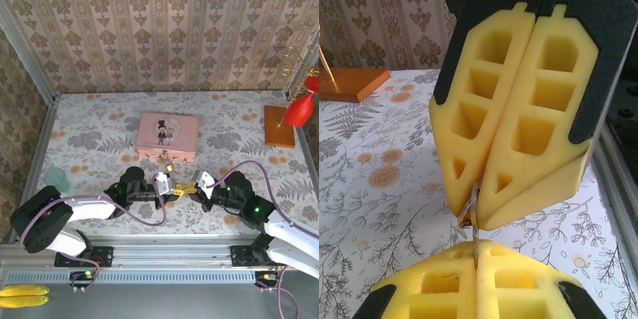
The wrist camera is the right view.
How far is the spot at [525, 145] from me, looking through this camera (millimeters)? Roughly 82 millimeters.
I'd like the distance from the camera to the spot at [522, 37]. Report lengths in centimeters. Roughly 7.8 centimeters.
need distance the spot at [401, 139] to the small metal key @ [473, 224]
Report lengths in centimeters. Roughly 33.1 centimeters.
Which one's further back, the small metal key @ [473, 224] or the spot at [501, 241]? The spot at [501, 241].
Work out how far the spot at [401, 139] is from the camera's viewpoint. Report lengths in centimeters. Roughly 38.3 centimeters.
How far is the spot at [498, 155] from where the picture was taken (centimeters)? Roughly 7.5 centimeters.
